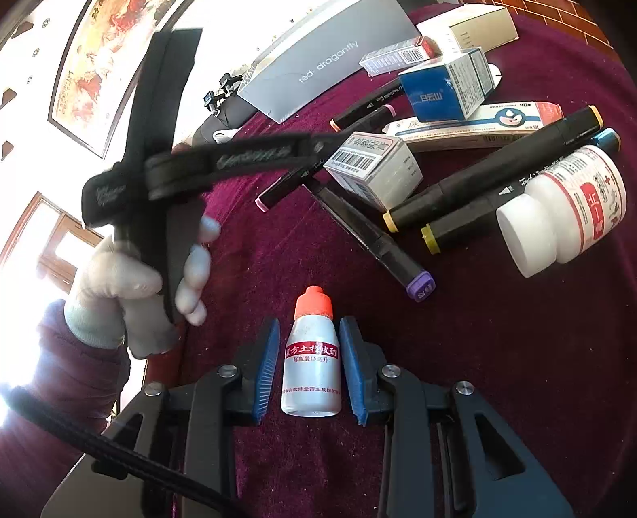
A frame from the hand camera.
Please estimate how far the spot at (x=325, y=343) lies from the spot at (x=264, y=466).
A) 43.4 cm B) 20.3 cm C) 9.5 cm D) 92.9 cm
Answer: C
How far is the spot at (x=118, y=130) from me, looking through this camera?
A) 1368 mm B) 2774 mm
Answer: A
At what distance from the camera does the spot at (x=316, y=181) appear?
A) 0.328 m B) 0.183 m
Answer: B
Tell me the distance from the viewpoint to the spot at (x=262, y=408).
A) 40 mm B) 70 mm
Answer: B
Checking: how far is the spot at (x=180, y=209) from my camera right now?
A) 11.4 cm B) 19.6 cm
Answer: A
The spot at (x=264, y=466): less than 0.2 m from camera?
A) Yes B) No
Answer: A
